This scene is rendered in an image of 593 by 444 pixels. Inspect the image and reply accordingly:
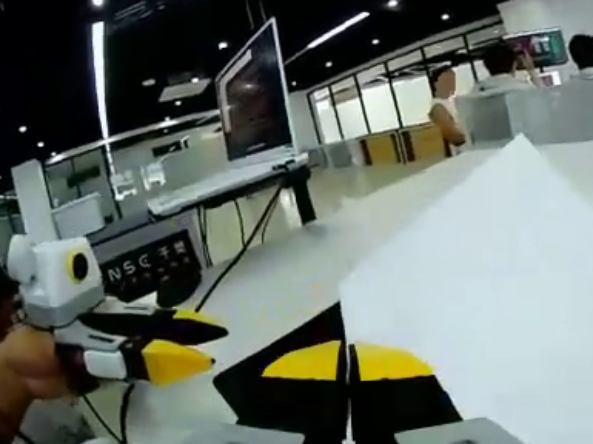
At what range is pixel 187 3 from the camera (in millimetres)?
524

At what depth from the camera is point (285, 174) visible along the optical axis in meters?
0.514

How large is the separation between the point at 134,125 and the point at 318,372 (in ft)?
21.379

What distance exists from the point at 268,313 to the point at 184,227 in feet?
4.755

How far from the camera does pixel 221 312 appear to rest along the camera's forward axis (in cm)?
39.9

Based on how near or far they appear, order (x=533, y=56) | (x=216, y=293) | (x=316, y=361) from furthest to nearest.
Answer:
(x=533, y=56), (x=216, y=293), (x=316, y=361)

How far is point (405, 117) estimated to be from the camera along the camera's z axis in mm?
5154

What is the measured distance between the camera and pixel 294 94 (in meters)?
5.480

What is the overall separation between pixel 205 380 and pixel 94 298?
0.124 m

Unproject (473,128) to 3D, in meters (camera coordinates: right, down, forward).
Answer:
(0.969, -0.516, 1.544)

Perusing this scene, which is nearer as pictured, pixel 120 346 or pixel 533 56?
pixel 120 346

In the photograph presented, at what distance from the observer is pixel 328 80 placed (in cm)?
529.7

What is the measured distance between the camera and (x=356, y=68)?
202.74 inches

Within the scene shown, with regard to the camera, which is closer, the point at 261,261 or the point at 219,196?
the point at 219,196

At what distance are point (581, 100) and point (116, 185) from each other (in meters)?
6.273

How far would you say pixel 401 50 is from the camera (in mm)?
4856

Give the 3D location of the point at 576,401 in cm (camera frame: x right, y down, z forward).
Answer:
(14.2, 10.1, 10.3)
